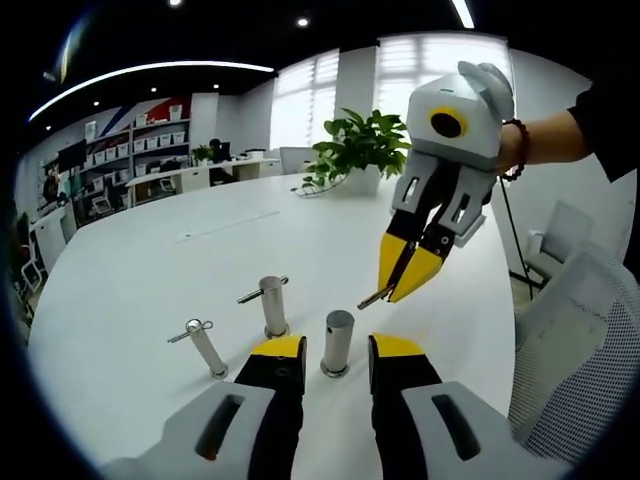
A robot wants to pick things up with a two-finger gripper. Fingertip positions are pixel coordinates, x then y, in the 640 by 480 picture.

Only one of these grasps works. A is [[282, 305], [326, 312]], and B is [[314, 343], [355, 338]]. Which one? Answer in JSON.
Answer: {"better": "B", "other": "misses"}

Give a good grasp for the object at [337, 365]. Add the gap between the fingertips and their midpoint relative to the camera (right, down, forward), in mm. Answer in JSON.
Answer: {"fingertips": [[310, 341], [362, 347]], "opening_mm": 41, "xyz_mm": [3, 79, 152]}

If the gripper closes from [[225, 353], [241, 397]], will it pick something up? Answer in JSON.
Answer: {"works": false, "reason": "finger_hits_object"}

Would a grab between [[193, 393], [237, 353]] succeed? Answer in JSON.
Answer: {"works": false, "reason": "slips"}

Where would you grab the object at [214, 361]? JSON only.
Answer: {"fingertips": [[159, 359], [242, 342]]}

